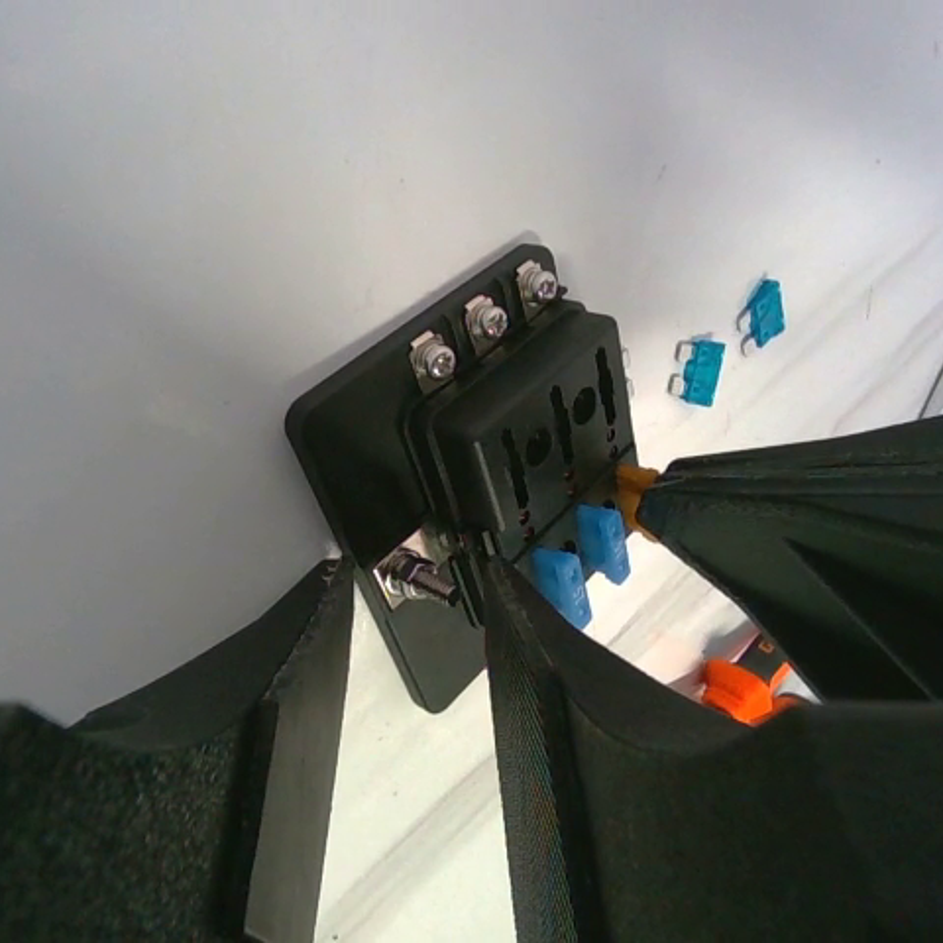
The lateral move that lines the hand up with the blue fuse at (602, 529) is 0.044 meters to the right.
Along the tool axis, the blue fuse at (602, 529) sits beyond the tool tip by 0.009 meters.
